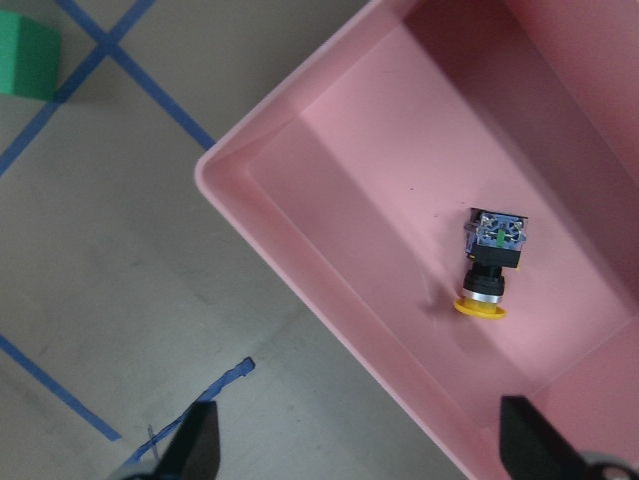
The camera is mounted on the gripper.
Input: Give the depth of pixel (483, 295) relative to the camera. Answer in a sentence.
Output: In this image, the depth of pixel (483, 295) is roughly 33.4 centimeters.
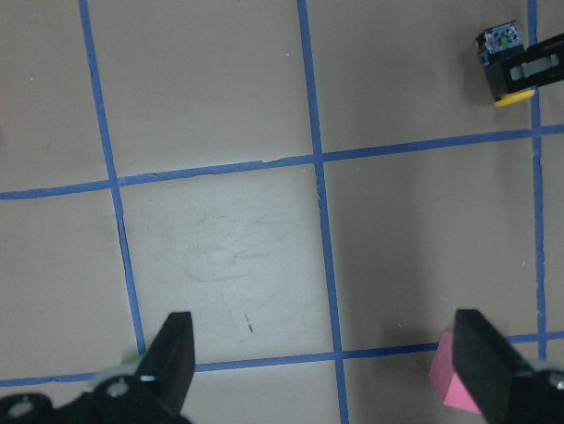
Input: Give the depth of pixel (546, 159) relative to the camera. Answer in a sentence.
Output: In this image, the depth of pixel (546, 159) is roughly 46.9 centimeters.
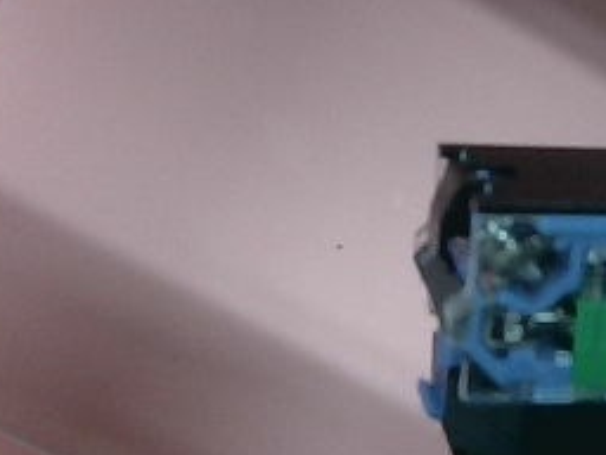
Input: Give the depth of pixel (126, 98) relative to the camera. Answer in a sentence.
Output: In this image, the depth of pixel (126, 98) is roughly 27.2 centimeters.
